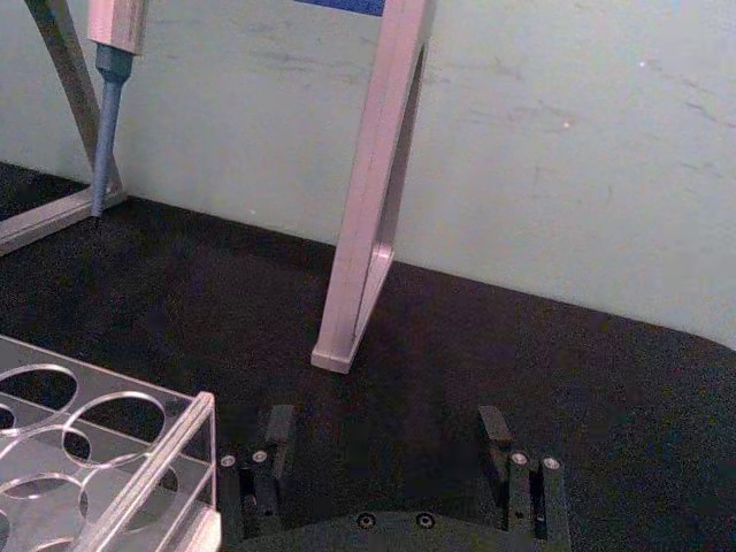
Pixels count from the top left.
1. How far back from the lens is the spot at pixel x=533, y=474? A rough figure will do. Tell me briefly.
Roughly 5 in from the viewpoint.
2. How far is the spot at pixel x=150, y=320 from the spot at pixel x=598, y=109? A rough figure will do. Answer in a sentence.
I'd say 15 in.
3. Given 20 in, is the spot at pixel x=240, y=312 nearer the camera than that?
yep
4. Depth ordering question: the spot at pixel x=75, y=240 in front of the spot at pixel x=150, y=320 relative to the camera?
nope
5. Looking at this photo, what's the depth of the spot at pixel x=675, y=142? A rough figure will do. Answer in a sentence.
I'd estimate 14 in.
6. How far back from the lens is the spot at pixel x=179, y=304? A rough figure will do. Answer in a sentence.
It's roughly 13 in from the lens.
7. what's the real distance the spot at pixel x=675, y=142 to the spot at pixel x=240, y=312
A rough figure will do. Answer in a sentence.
It's about 14 in.
